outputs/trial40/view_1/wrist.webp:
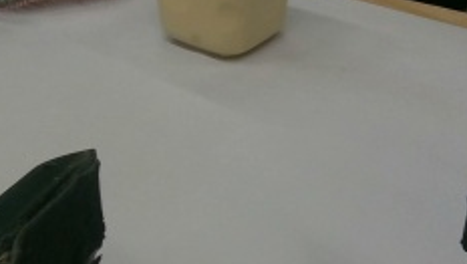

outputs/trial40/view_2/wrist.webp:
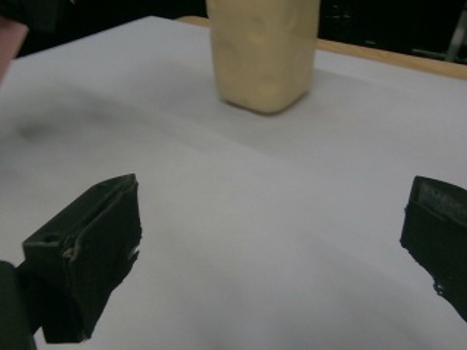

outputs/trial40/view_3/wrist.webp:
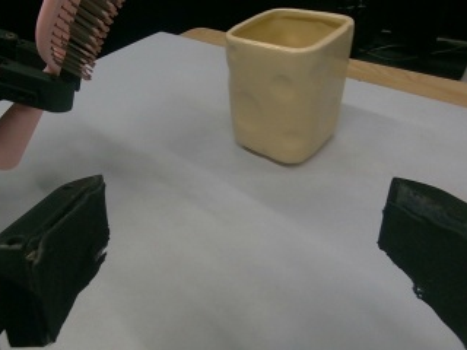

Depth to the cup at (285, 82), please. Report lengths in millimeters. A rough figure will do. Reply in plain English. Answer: Depth: 236 mm.
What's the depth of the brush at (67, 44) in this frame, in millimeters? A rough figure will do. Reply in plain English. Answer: I'd estimate 170 mm.
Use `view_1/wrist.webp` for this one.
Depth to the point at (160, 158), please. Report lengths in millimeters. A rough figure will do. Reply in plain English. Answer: It's 237 mm away.
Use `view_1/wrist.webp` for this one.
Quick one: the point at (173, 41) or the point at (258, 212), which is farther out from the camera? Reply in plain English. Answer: The point at (173, 41) sits farther back.
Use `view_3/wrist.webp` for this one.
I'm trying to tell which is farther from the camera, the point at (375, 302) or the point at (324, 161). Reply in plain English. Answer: the point at (324, 161)
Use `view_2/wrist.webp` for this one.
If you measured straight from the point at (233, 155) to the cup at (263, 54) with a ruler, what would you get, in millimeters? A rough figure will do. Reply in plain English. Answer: Straight line: 88 mm.
